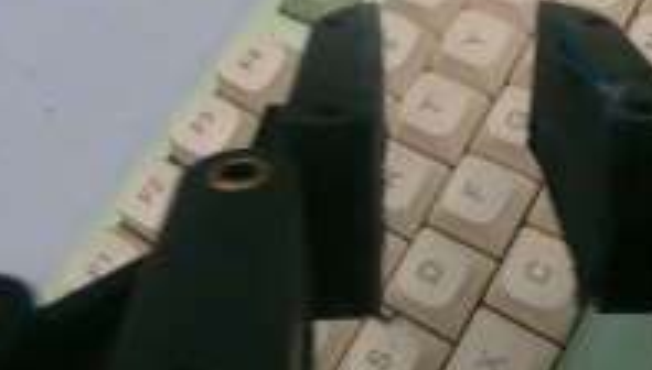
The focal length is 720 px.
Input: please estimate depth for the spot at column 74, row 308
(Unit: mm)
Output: I'd say 74 millimeters.
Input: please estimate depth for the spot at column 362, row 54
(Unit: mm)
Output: I'd say 96 millimeters.
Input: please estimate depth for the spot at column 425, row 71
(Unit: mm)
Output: I'd say 166 millimeters.
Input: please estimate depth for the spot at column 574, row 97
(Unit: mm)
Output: I'd say 88 millimeters.
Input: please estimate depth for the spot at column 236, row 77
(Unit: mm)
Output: I'd say 173 millimeters.
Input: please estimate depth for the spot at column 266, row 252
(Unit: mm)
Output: I'd say 69 millimeters.
